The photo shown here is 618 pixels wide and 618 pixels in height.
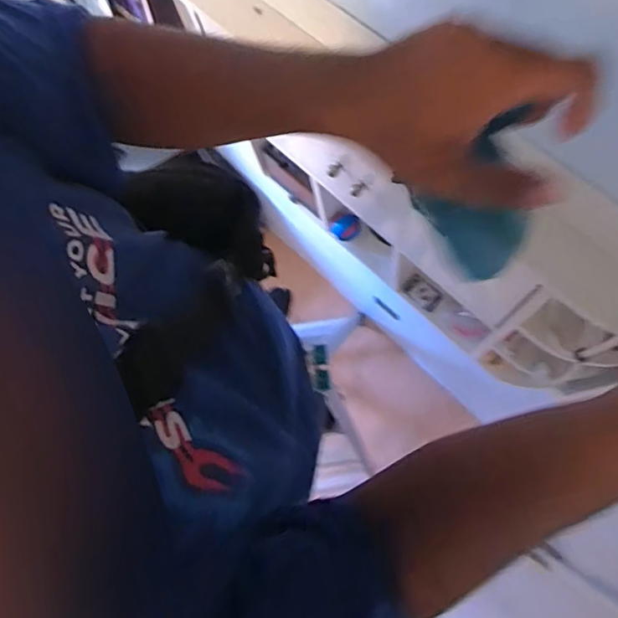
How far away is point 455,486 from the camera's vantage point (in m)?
0.36

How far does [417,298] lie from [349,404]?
3.637 feet

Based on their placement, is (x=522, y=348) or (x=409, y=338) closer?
(x=522, y=348)

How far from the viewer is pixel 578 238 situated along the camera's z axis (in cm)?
61.1

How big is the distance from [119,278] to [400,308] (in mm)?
1731

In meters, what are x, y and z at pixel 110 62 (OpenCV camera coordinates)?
(-0.136, -0.173, 0.340)

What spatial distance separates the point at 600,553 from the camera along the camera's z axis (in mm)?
978

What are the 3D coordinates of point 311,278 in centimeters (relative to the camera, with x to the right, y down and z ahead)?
(2.5, -16.6, 240.6)

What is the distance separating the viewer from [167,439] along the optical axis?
0.33 m

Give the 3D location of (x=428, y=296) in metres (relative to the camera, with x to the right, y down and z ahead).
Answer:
(0.309, -0.039, 1.230)

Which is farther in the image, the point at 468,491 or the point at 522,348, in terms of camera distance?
the point at 522,348

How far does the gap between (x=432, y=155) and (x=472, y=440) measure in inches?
8.59

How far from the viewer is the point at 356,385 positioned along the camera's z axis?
2330 millimetres

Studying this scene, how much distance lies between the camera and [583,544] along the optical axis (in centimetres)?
104.7

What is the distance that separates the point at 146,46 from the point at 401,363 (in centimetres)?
200.6

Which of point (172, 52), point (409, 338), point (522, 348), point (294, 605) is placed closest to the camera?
point (172, 52)

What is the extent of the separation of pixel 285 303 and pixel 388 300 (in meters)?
0.52

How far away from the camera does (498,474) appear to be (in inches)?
13.26

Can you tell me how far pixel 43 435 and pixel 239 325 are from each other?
22.8cm

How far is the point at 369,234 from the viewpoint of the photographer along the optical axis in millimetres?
1266

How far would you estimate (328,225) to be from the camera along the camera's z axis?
4.096 ft

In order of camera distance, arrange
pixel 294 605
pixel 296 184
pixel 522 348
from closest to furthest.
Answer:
pixel 294 605 < pixel 522 348 < pixel 296 184
